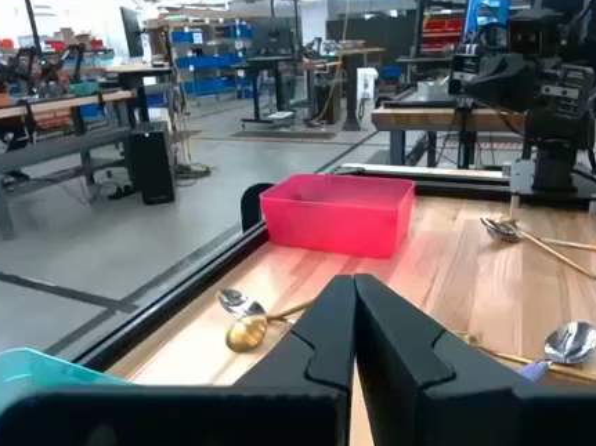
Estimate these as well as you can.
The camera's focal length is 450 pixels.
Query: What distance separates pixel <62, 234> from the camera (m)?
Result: 3.17 m
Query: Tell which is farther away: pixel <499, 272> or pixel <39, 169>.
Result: pixel <39, 169>
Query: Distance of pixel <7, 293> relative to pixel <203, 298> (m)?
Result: 2.39 m
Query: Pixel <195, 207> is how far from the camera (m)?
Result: 3.51 m
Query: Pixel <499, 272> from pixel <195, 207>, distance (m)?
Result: 3.19 m
